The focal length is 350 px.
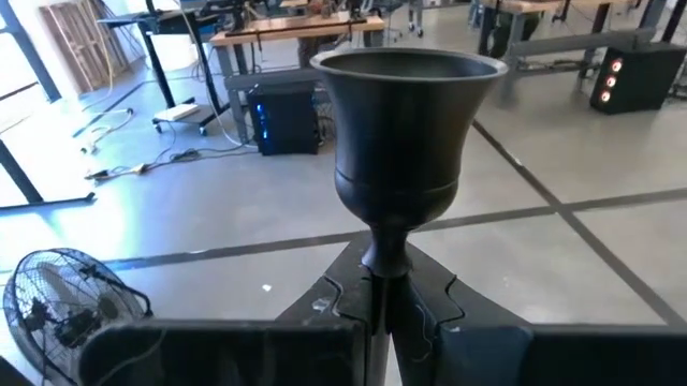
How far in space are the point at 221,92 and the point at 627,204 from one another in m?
3.380

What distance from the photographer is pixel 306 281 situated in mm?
1679

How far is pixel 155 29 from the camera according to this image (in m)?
2.628

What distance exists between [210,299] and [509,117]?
9.076 ft

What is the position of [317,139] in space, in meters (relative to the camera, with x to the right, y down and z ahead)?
(-0.224, -0.446, 2.744)

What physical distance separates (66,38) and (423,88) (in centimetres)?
586.6

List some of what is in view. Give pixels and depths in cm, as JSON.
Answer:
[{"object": "black candle stick holder", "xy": [408, 119], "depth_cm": 6.7}]

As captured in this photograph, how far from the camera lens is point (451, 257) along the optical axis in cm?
174.2

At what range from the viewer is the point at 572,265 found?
1.640 meters

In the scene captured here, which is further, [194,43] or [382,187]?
[194,43]

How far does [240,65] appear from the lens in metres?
2.742

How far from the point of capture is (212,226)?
2.084 m

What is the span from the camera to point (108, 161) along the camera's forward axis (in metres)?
2.899

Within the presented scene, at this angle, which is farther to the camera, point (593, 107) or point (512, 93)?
point (512, 93)

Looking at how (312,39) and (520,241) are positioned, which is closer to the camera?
(520,241)

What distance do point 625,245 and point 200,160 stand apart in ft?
9.317

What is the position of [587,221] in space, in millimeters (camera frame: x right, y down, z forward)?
(1323, 136, 1882)

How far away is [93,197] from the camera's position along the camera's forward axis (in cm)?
245.4
